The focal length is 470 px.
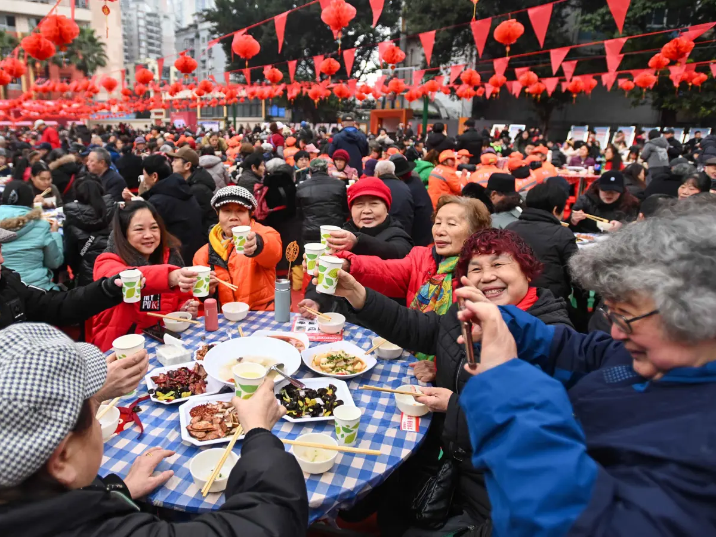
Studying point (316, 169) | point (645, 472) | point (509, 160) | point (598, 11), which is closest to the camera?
point (645, 472)

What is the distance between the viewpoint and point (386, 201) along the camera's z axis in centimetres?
453

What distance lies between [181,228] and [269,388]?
182 inches

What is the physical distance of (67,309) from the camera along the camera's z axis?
3197 millimetres

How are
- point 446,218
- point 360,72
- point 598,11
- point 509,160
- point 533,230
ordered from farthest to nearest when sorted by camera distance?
1. point 360,72
2. point 598,11
3. point 509,160
4. point 533,230
5. point 446,218

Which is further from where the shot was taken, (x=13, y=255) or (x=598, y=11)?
(x=598, y=11)

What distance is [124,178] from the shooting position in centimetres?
692

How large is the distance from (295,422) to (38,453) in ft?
4.37

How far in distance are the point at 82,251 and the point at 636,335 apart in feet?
16.8

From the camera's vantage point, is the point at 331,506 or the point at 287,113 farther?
the point at 287,113

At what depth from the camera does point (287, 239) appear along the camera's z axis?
251 inches

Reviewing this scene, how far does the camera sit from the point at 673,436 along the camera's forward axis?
1.23 meters

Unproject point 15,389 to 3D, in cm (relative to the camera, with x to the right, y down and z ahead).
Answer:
(-73, 26, 98)

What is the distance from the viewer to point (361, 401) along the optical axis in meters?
2.47

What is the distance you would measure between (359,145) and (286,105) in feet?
112

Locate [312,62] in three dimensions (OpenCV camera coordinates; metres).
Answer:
(-3.98, -18.07, 41.41)

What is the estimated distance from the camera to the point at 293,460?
152 centimetres

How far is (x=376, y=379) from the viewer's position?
2726 mm

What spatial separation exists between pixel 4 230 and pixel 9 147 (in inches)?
728

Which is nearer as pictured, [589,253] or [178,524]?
[178,524]

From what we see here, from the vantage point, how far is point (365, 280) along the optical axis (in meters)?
3.58

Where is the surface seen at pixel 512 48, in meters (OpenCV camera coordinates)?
(9.42, -13.51, 29.41)

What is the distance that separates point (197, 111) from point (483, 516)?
49440 mm
